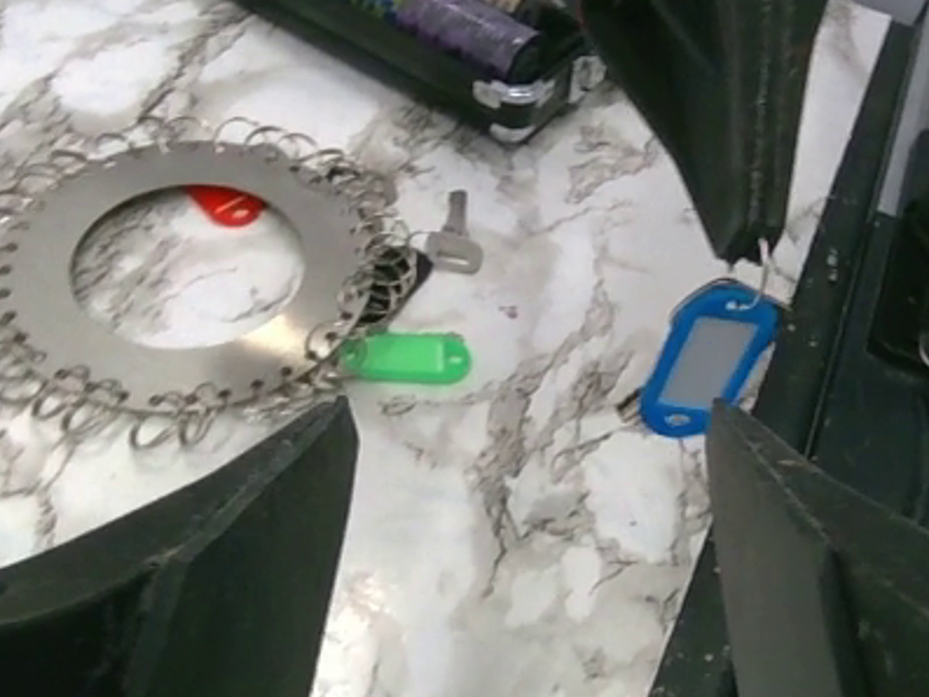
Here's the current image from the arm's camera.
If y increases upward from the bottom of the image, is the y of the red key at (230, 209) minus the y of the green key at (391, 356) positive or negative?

positive

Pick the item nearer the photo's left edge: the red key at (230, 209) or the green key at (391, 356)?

the red key

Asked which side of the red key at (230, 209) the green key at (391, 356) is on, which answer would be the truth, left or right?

right

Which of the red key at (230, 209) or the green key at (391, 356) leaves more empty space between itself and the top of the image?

the green key

